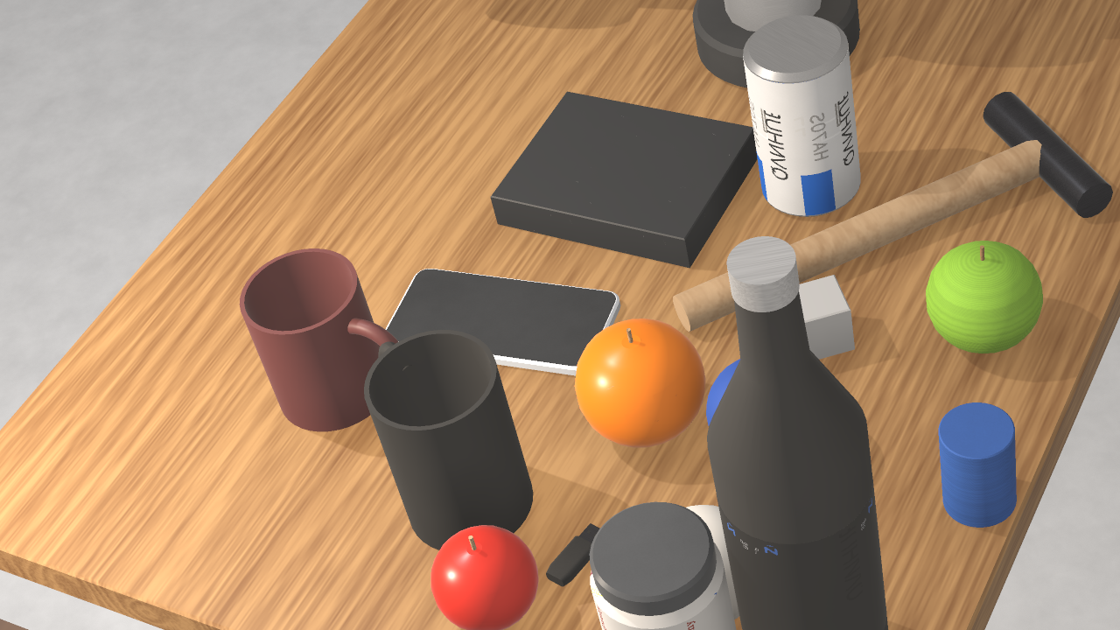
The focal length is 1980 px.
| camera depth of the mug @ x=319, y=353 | 1.2m. |
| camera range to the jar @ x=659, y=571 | 1.0m. |
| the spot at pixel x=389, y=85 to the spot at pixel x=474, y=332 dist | 0.3m. |
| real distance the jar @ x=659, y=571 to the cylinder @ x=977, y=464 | 0.2m. |
